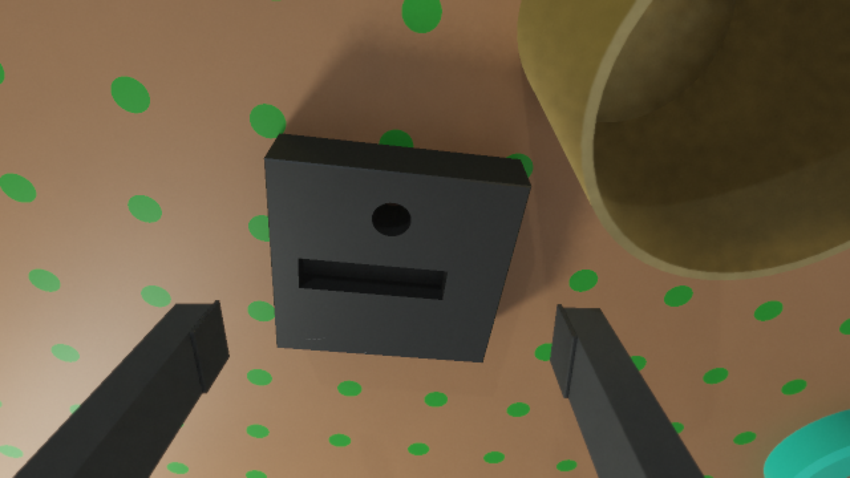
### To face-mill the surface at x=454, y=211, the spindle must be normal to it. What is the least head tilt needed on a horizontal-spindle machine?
90 deg

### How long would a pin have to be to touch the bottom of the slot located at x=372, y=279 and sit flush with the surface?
0.3 in

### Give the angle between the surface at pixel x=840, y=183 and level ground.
88 deg

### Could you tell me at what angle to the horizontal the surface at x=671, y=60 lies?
0 deg

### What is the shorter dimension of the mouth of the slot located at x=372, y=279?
0.5 in

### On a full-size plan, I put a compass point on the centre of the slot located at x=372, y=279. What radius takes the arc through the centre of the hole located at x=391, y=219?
1.0 in

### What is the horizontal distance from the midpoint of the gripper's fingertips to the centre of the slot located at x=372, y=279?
0.8 in

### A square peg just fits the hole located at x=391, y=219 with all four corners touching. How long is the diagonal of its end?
0.5 in

